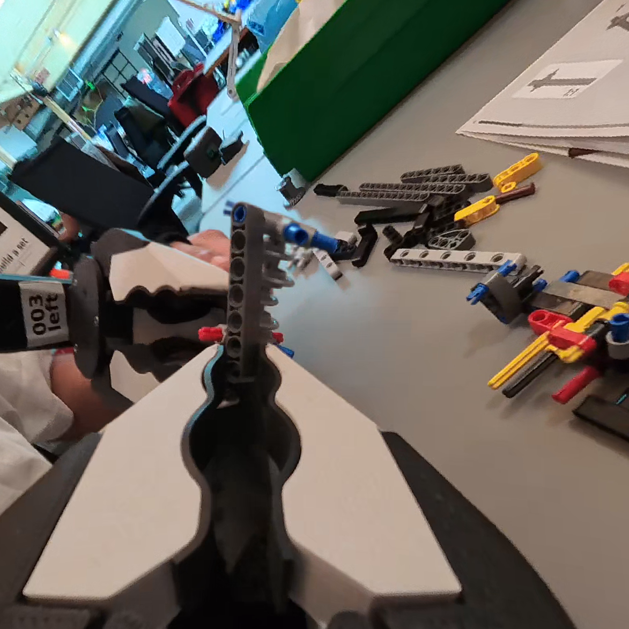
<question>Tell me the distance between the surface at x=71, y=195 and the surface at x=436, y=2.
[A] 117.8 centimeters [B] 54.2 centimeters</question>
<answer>A</answer>
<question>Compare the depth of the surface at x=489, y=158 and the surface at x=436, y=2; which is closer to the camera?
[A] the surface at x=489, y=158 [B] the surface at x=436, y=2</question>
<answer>A</answer>
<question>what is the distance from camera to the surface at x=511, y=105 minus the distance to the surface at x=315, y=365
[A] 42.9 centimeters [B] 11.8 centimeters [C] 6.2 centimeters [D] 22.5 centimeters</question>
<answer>C</answer>
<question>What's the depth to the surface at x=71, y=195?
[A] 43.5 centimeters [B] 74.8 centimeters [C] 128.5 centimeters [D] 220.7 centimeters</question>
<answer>C</answer>
